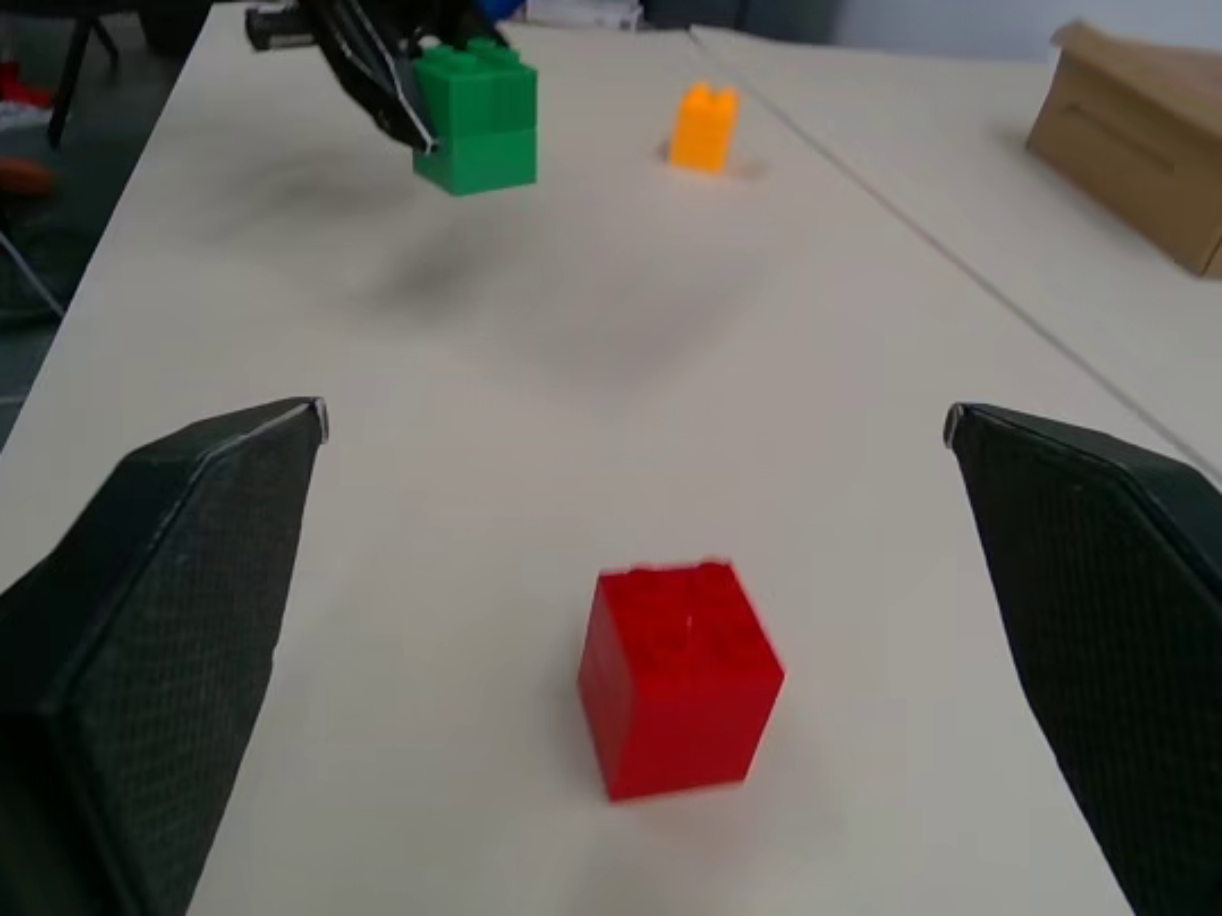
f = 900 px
Input: If you rotated this photo by 180 degrees, would the red cube seen at (681, 676) be the higher of the two, compared with the orange-yellow cube seen at (708, 112)?
Output: yes
Input: If you ran a tape measure from the lens to each object, which of the red cube seen at (681, 676) or the orange-yellow cube seen at (708, 112) would give the smaller reading?
Output: the red cube
Input: Taking image rows numbered from the top, is the row of the red cube seen at (681, 676) minus the row of the orange-yellow cube seen at (708, 112) positive or negative?
Output: positive
